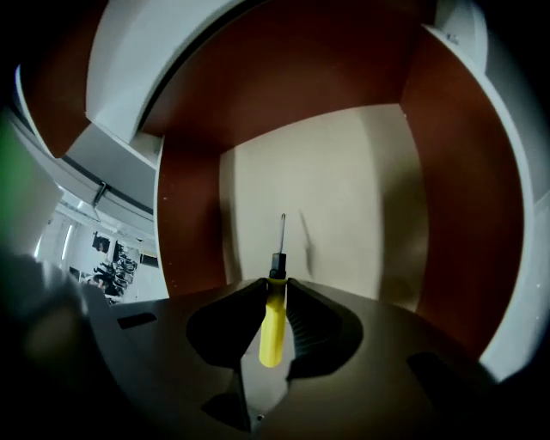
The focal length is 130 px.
Input: Where along the depth axis is the point at <177, 292>, counting from the camera?
Output: Somewhere near 13.5 centimetres.
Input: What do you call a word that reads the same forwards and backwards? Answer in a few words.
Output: A palindrome
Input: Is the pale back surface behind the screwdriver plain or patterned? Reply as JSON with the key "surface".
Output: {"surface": "plain"}
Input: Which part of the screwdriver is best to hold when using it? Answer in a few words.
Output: The yellow handle
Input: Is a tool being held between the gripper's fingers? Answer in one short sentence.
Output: Yes, the gripper is holding a tool.
Input: depth of the screwdriver at <271, 321>
Output: Roughly 10.3 centimetres.
